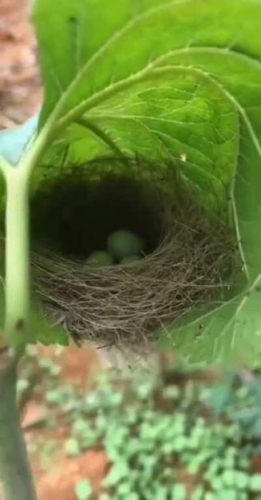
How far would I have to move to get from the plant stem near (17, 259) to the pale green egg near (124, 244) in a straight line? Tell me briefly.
0.117 meters or so.
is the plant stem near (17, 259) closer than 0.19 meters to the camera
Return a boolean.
False
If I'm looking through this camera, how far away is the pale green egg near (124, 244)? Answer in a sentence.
The camera is 0.497 meters from the pale green egg near (124, 244).
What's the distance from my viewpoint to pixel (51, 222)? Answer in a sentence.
It's about 0.494 meters away.
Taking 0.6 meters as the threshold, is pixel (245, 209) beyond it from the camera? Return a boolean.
False
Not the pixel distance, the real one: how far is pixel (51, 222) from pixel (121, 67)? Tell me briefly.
0.112 meters
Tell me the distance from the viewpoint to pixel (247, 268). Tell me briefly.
Around 0.461 meters.
